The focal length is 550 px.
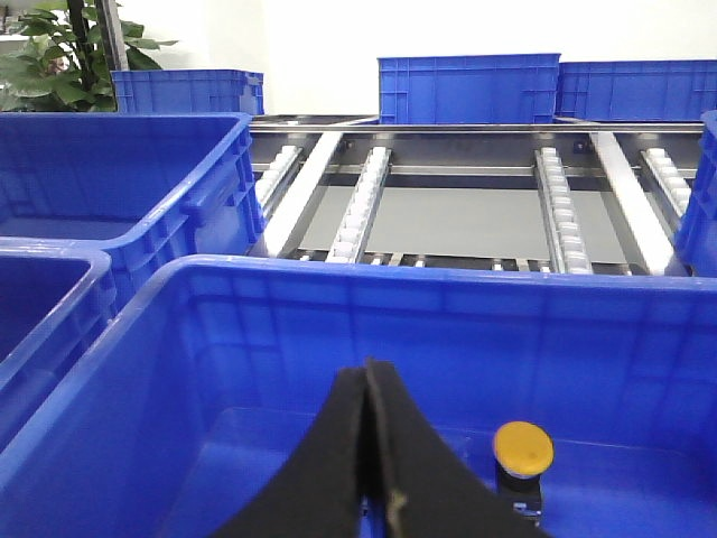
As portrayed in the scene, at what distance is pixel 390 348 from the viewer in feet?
1.425

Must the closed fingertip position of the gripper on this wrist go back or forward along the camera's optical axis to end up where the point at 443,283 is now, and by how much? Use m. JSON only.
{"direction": "forward", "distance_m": 0.274}

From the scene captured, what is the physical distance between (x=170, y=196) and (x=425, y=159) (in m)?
0.633

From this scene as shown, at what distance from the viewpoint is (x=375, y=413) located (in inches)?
3.66

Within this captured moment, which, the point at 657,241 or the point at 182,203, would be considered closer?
the point at 182,203

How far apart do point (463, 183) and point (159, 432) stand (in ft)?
2.531

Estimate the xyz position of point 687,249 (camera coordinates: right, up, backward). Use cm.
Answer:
(38.8, 0.8, -65.0)

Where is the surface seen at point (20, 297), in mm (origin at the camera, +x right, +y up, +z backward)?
(-289, -36, -481)

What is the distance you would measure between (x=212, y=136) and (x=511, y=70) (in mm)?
891

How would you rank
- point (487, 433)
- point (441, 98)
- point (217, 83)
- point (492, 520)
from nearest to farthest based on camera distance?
point (492, 520)
point (487, 433)
point (441, 98)
point (217, 83)

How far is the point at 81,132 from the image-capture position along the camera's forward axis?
75.8 cm

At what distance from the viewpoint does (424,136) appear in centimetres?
104.6

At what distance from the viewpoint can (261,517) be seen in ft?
0.214

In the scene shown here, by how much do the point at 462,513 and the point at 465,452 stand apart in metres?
0.419

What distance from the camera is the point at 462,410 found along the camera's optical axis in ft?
1.510

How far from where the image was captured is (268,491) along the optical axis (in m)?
0.072

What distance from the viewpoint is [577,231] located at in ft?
2.461

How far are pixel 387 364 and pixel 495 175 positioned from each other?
968 mm

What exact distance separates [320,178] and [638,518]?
656 millimetres

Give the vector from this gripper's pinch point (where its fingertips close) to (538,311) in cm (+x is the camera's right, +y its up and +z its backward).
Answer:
(12.6, -0.7, -27.4)

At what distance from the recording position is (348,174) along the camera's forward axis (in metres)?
1.063

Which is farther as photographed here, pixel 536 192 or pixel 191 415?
pixel 536 192

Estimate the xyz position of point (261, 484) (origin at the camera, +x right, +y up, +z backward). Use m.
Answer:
(-0.075, -0.183, -0.445)

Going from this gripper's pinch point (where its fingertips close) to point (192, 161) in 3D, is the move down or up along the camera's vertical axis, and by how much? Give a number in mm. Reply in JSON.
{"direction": "up", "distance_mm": 160}

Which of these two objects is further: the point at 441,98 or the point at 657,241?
the point at 441,98

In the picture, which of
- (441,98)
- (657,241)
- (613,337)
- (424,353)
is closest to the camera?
(613,337)

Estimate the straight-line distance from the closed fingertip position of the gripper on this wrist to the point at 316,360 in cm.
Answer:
34.8
